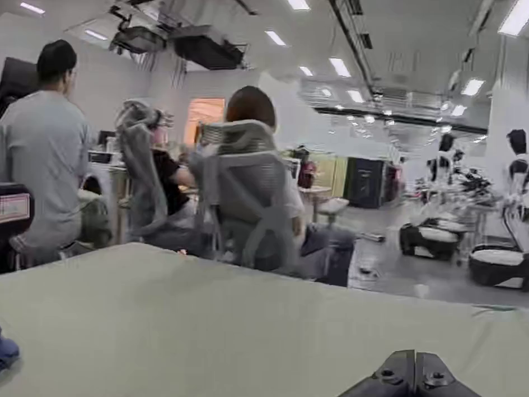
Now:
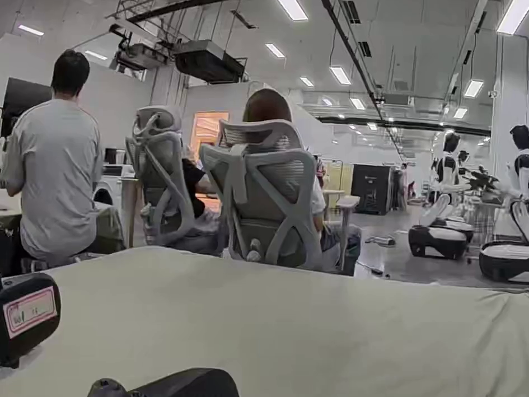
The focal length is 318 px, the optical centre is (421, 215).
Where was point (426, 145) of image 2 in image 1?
[423, 139]
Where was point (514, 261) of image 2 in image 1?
[503, 267]
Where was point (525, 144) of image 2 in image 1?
[522, 149]
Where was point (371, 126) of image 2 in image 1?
[368, 118]
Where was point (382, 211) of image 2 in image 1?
[375, 206]
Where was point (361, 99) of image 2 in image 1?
[359, 92]
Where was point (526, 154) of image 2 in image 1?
[522, 159]
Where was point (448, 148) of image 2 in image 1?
[444, 147]
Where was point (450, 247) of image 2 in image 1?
[441, 248]
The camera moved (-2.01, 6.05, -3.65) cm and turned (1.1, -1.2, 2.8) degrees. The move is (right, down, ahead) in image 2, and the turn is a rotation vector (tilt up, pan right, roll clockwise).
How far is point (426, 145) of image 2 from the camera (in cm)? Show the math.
Same point in image 1: (423, 139)
Lens distortion: small
Corrected for the turn = (423, 139) rotated by (-1.1, 1.2, -2.8) degrees = (426, 145)
Shift in x = 426 − 426 = 0 px, too small to triangulate
Depth by eye ≈ 799.0 cm
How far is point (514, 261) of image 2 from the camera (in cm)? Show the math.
Same point in image 1: (503, 267)
Lens distortion: small
Corrected for the turn = (503, 267) rotated by (-1.1, 1.2, -2.8) degrees = (513, 269)
Shift in y = 269 − 261 = 8 px, too small to triangulate
Depth by eye ≈ 283.8 cm
